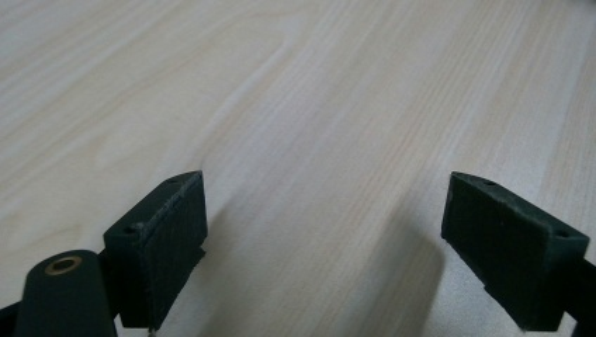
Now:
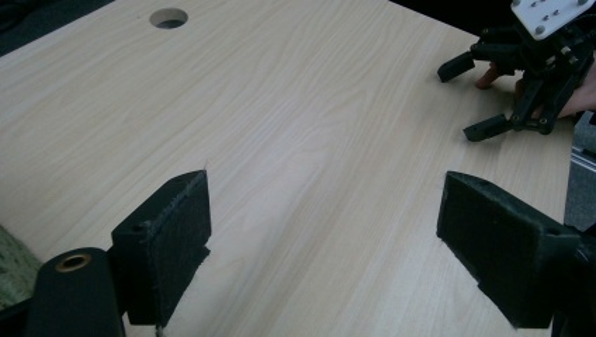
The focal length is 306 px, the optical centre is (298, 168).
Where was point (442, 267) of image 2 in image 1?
hidden
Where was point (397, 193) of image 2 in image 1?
[449, 93]
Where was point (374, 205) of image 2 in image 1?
[398, 117]
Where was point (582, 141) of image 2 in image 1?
out of view
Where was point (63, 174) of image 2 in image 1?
out of view
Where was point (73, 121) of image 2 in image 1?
out of view
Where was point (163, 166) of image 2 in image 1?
out of view
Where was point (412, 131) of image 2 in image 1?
out of view
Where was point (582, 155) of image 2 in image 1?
out of view
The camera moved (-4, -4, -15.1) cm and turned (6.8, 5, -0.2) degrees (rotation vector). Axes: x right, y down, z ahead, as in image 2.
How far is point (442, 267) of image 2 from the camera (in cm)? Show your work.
Match in image 1: hidden, so can't triangulate
Depth by eye ≈ 25.8 cm
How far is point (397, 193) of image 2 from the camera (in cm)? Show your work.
Match in image 1: (449, 93)
Lens distortion: small
Without the rotation = (449, 93) rotated by (-6.8, -5, 0.2) degrees = (415, 133)
Parallax in y = 133 - 193 = -60 px
Pixels from centre = 133 - 168 = -35 px
Depth = (focal length · move down - pixels from centre · move ahead) / parallax = (306 · (-4) - (-35) · (-15.1)) / (-60) = (-1224 - 528.5) / (-60) = -1752.5 / (-60) = 29.2 cm
